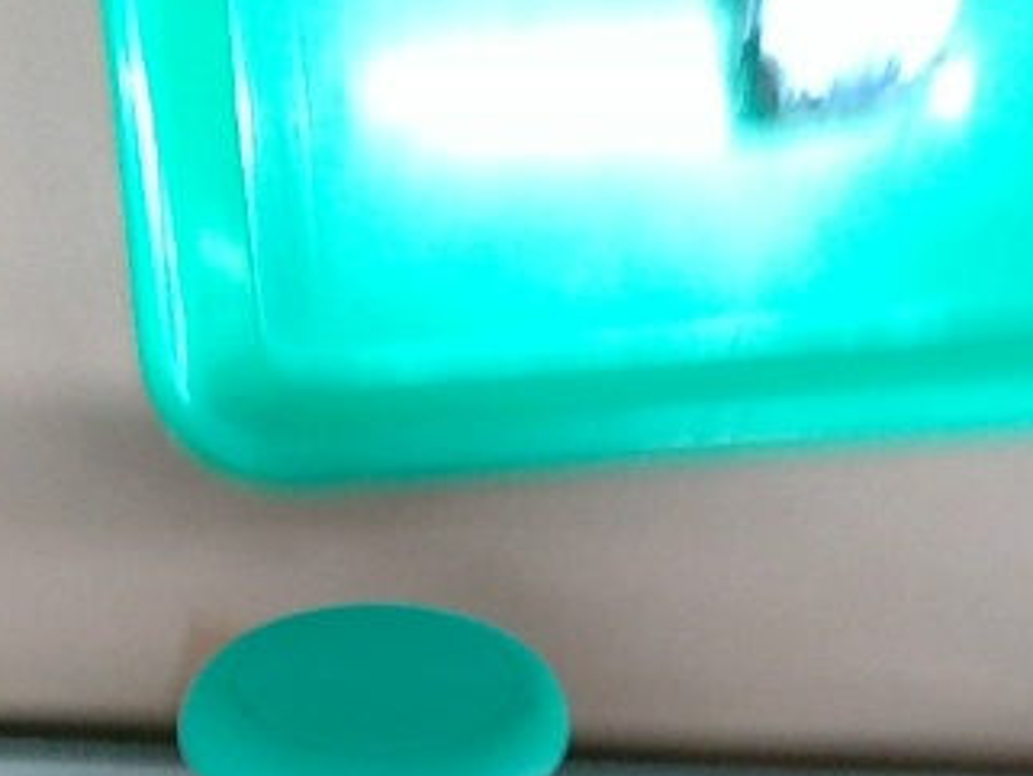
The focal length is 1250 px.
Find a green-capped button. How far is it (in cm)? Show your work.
Position in the image: (358, 719)
Endpoints: (181, 722), (567, 722)
Apparent span = 567 - 181 = 386 px
Actual span ≈ 3.9 cm
Depth = focal length × actual span / apparent span = 1250 × 3.9 / 386 = 12.6 cm
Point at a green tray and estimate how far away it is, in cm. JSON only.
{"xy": [458, 210], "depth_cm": 26.7}
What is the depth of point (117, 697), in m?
0.284
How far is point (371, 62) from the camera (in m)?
0.264
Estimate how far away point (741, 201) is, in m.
0.264
